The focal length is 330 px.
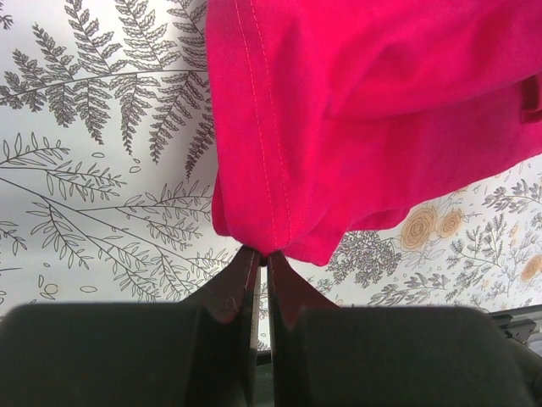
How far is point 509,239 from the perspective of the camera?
0.358 m

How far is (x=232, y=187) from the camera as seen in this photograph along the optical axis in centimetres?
12.9

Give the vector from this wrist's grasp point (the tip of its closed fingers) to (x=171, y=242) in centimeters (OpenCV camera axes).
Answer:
(-4.9, 0.1, 3.2)

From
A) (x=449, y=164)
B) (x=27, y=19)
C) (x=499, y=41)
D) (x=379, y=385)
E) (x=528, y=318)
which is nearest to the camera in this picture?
(x=379, y=385)

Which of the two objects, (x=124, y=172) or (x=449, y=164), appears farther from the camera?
(x=449, y=164)

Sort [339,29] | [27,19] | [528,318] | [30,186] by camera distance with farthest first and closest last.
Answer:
[528,318] → [339,29] → [30,186] → [27,19]

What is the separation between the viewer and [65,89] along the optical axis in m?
0.133

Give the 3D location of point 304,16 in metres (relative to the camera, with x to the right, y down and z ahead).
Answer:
(0.018, -0.083, 0.144)

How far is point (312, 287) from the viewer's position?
3.58 inches

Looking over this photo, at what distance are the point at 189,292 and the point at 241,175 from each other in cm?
10.1

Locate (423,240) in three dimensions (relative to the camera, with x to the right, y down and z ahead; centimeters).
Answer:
(13.7, 2.9, 28.6)

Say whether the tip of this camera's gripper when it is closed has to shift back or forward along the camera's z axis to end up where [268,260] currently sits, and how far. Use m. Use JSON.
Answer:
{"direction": "back", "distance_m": 0.027}

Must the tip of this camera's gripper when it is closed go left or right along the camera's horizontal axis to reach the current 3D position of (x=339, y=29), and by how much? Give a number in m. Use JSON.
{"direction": "right", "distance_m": 0.038}

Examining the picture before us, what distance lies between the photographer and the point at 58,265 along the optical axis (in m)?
0.159

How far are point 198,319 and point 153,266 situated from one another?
0.499ft

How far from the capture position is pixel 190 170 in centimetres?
17.0

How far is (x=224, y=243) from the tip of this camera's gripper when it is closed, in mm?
52

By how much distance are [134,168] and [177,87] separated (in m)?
0.043

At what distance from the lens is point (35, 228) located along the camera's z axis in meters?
0.148

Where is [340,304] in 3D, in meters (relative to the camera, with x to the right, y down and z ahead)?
(0.018, 0.023, 0.078)

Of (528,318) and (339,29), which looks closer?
(339,29)

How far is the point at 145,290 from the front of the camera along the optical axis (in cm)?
18.5

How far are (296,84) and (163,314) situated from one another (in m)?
0.119

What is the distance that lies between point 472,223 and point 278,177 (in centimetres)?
26.3

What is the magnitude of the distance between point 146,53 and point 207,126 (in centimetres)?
4.2

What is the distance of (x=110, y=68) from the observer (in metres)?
0.137

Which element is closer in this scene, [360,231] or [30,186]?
[30,186]
